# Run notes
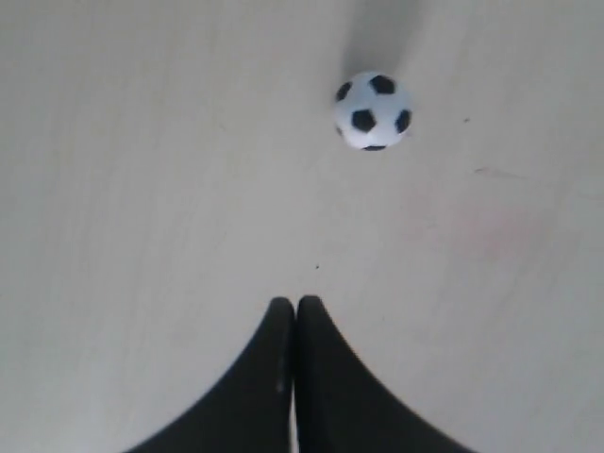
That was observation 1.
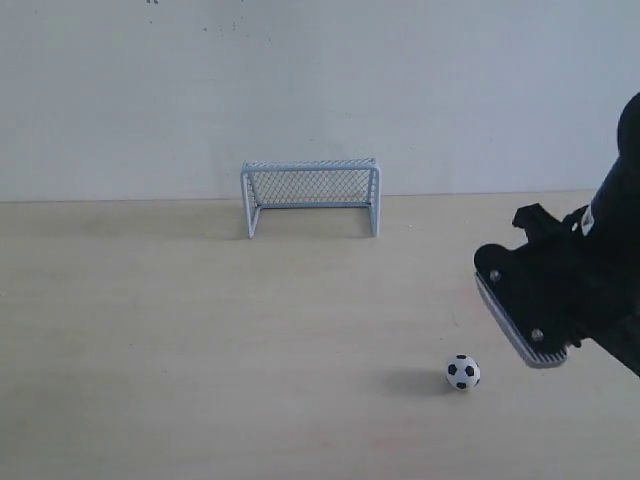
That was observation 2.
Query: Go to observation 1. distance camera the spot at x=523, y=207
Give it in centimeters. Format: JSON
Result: {"value_cm": 28.2}
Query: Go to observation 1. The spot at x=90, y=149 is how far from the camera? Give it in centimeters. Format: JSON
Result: {"value_cm": 20.4}
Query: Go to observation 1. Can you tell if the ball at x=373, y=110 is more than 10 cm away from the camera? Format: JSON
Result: {"value": true}
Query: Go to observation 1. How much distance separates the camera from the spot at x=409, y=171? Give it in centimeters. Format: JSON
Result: {"value_cm": 25.2}
